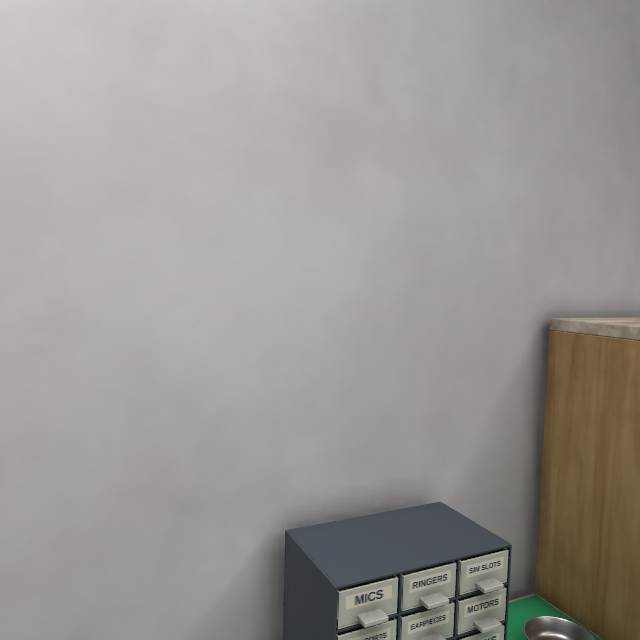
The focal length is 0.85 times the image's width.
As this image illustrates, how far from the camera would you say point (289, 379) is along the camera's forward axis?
67.6 centimetres

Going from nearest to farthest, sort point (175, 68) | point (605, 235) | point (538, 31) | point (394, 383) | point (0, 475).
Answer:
point (0, 475) < point (175, 68) < point (394, 383) < point (538, 31) < point (605, 235)

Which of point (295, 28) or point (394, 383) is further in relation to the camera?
point (394, 383)

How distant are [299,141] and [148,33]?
7.71 inches

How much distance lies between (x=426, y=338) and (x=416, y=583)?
313 millimetres

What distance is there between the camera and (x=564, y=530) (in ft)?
2.687

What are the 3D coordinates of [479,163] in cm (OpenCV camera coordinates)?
(22.5, -22.1, 77.5)

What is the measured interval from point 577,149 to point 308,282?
0.502 m

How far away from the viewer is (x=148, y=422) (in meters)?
0.607

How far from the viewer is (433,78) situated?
73.1 centimetres

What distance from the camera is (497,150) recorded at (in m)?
0.787

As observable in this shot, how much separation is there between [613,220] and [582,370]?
28.2cm

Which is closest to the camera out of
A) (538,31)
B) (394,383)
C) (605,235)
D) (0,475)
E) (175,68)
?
(0,475)

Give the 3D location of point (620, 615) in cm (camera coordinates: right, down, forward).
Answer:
(40.4, 39.7, 73.8)

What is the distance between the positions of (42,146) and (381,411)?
0.502 metres

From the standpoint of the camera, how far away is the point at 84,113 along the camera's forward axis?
556mm

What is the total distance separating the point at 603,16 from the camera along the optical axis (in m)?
0.856

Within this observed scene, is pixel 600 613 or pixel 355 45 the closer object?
pixel 355 45

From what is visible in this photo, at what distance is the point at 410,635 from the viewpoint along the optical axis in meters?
0.585

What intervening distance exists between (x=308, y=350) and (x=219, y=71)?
0.337 meters

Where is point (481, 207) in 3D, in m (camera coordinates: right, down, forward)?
(0.230, -0.160, 0.783)

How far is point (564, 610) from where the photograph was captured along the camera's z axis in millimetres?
820
